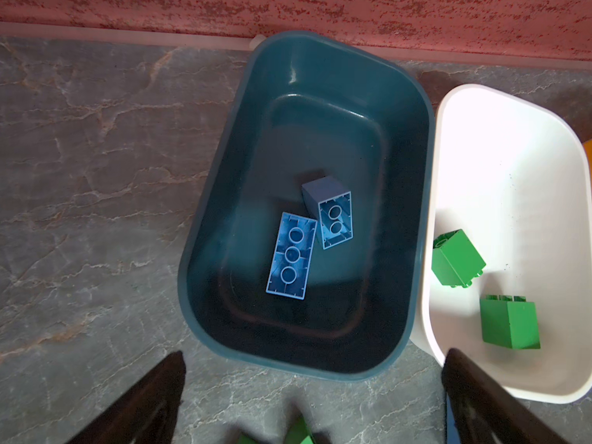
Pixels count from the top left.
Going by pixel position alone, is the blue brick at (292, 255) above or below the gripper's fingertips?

above

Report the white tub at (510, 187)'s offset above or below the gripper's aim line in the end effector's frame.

23 millimeters down

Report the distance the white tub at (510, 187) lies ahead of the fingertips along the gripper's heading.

227 millimeters

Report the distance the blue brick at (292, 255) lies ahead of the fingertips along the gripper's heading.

125 millimeters

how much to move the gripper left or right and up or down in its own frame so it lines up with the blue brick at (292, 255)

17 millimeters left, 41 millimeters down

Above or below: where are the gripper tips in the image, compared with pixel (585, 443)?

above

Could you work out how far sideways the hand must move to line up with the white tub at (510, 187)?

235 millimeters right

